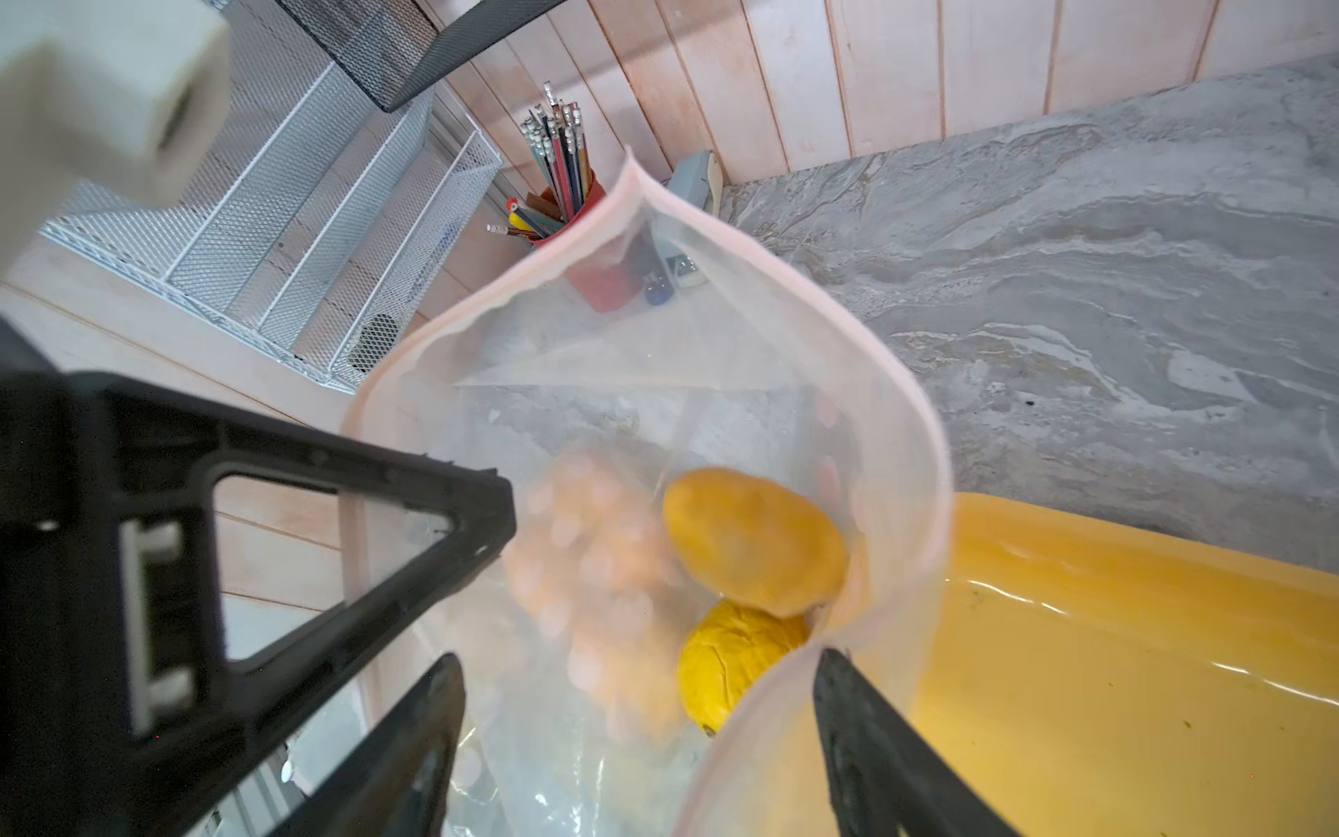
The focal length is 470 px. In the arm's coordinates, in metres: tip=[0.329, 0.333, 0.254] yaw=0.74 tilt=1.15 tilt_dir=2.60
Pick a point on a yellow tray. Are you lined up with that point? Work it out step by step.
Yellow tray: pixel (1127, 695)
Going straight down, the gripper lands at: (869, 732)
Error right in the image ~ 0.114 m
Error up in the image ~ 0.012 m
Image right, in the arm's axes = (cos(yaw), sin(yaw)) = (cos(0.74), sin(0.74)) = (0.738, 0.674)
Image up, in the arm's axes = (-sin(yaw), cos(yaw)) = (-0.674, 0.738)
Move = error right * image right + error up * image up = 0.114 * (0.738, 0.674) + 0.012 * (-0.674, 0.738) = (0.076, 0.086) m
Goal = tip + move = (0.329, 0.333) + (0.076, 0.086) = (0.405, 0.419) m
Distance to move = sqrt(0.076**2 + 0.086**2) = 0.115 m
Lined up (within 0.02 m)? 0.115 >= 0.02, so no
